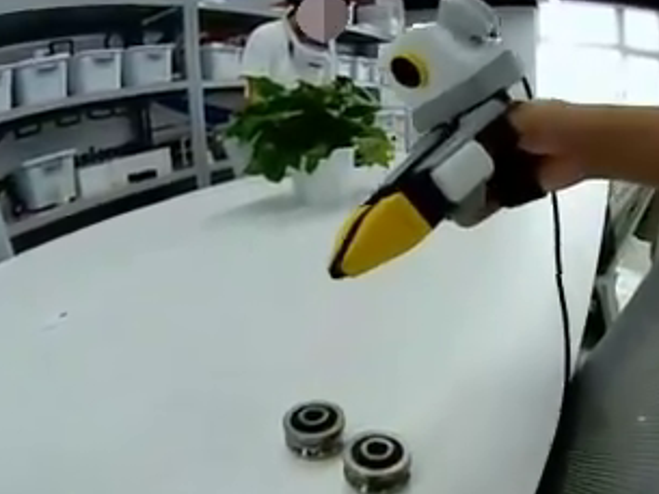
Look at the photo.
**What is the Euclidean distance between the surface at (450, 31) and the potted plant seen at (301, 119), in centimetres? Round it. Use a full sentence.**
The real-world distance between the surface at (450, 31) and the potted plant seen at (301, 119) is approximately 73 cm.

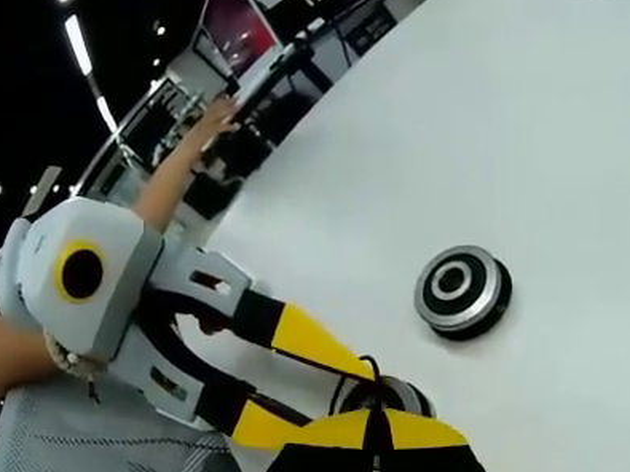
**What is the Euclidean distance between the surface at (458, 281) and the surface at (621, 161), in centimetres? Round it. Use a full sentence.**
The real-world distance between the surface at (458, 281) and the surface at (621, 161) is approximately 11 cm.

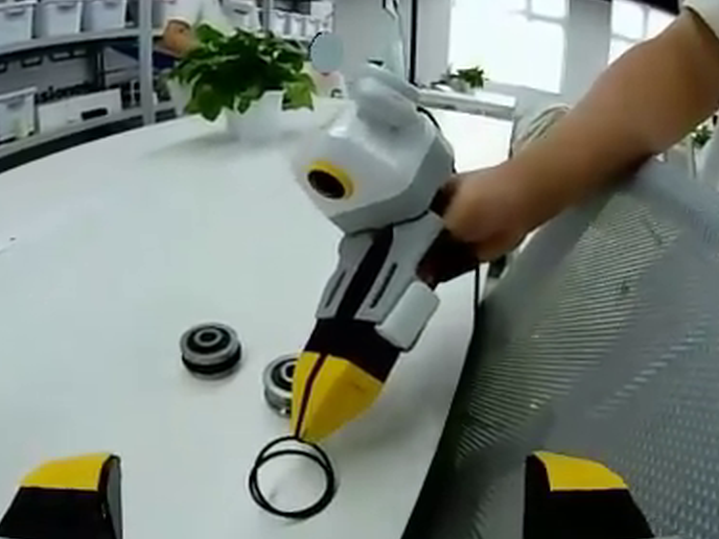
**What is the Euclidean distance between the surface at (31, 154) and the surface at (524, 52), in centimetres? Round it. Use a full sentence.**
The real-world distance between the surface at (31, 154) and the surface at (524, 52) is approximately 570 cm.

